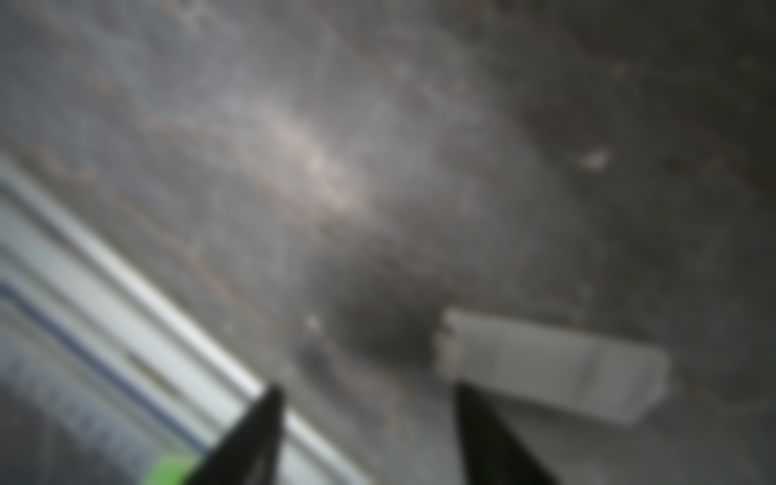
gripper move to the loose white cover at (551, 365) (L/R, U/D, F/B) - Right by 57mm, then up by 18mm, then back by 3mm
